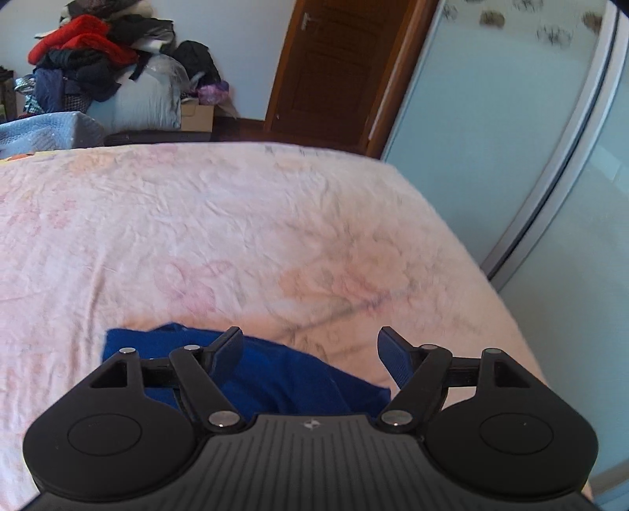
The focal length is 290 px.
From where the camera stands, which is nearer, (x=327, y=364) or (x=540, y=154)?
(x=327, y=364)

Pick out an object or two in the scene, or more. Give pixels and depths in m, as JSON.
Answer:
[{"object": "bed", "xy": [236, 236], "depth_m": 0.355}]

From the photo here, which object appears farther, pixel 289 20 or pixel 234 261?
pixel 289 20

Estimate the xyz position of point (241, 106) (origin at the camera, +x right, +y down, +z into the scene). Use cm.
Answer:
(-52.1, -117.8, 200.4)

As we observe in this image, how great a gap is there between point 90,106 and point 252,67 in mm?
1194

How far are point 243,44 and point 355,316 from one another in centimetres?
215.2

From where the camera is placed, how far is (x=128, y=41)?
1.053m

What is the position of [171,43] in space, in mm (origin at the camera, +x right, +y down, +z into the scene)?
(-942, -1474, 1438)

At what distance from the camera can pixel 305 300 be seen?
308 millimetres

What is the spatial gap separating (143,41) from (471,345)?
196.1 centimetres

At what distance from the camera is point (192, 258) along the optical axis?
0.313 meters

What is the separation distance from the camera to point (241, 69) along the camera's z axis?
1.792 meters

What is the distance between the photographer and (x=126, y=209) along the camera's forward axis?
1.115 ft

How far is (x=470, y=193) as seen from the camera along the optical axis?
81.0 centimetres

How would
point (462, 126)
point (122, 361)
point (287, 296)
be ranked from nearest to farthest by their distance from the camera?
point (122, 361) → point (287, 296) → point (462, 126)

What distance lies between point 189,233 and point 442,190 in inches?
34.72

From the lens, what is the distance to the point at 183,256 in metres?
0.312

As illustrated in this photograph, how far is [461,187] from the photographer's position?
84.4 centimetres
